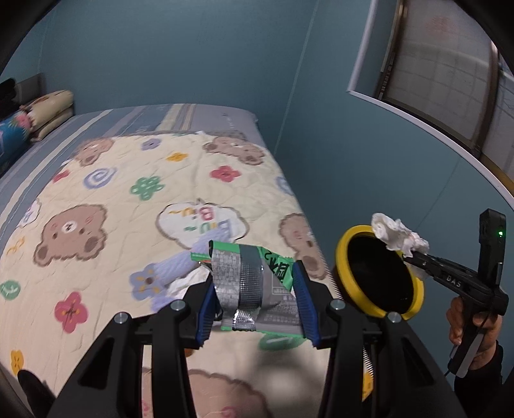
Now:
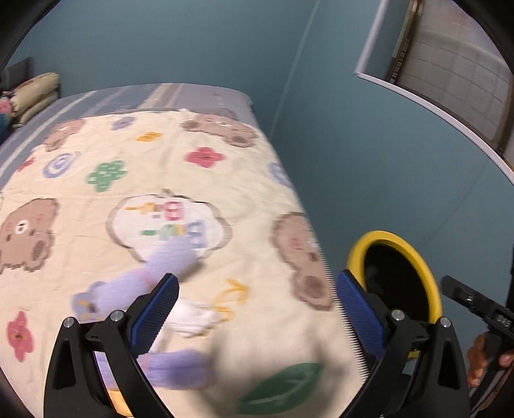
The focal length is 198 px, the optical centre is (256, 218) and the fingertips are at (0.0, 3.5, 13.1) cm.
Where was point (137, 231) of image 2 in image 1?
[180, 228]
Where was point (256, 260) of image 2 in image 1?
[269, 245]
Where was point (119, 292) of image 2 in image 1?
[170, 269]
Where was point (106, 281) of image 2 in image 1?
[159, 263]
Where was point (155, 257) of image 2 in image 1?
[197, 244]
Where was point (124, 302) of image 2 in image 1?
[176, 275]
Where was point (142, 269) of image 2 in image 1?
[187, 253]
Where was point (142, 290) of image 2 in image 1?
[190, 265]
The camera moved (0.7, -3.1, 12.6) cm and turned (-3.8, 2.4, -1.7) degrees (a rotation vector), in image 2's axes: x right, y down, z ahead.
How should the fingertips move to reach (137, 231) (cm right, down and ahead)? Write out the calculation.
Match in image 1: (180, 228)
Lens distortion: too large to triangulate
Depth ~ 26.1 cm
Right of the camera ~ -18.2 cm
Down from the camera ~ 1.9 cm
Offset = (right, down, depth) - fingertips = (-18.2, 1.9, 26.1) - (0.0, 3.5, 13.1) = (-18.2, -1.6, 13.0) cm
Between the fingers? no
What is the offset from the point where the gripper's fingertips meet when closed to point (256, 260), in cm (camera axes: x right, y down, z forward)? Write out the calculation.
Match in image 1: (269, 245)
Lens distortion: small
Without the rotation = (269, 245) rotated by (3.8, -2.4, 1.7) degrees = (260, 232)
Shift in y = 232 - 260 = -28 px
Pixels from centre = 232 - 218 = 14 px
Depth = (focal length * move down - pixels from centre * move ahead) / shift = (198 * (-3.1) - 14 * 12.6) / (-28) = (-613.8 - 176.4) / (-28) = -790.2 / (-28) = 28.2 cm
Right of the camera = (x - centre x) * depth / focal length = (256 - 256) * 28.2 / 198 = 0.0 cm
Down from the camera = (y - centre y) * depth / focal length = (260 - 218) * 28.2 / 198 = 6.0 cm
Offset = (right, down, depth) - fingertips = (0.0, 6.0, 28.2) - (0.0, 3.5, 13.1) = (0.0, 2.5, 15.1) cm
Between the fingers? no
